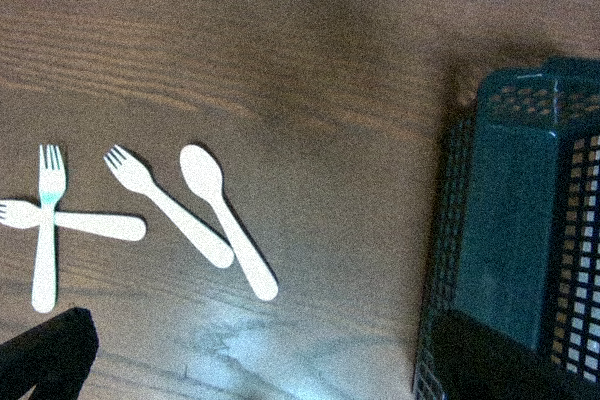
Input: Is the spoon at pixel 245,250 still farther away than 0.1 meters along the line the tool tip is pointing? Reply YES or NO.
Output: YES
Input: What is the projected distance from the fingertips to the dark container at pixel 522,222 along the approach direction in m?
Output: 0.211 meters
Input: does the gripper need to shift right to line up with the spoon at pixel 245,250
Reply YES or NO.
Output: NO
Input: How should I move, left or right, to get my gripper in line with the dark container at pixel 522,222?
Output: right
